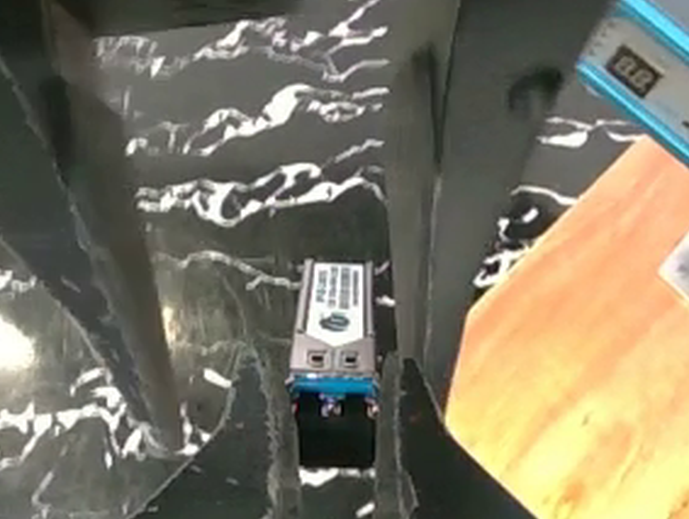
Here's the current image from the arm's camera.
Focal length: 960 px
<question>Which is closest to the camera between the spot at pixel [132, 376] and the spot at pixel [307, 123]?</question>
<answer>The spot at pixel [132, 376].</answer>
<question>The spot at pixel [1, 315] or the spot at pixel [278, 442], which one's closer?</question>
<answer>The spot at pixel [278, 442].</answer>
<question>camera to the spot at pixel [210, 398] distance pls
Measure in cm.</question>
<answer>53.0cm.</answer>
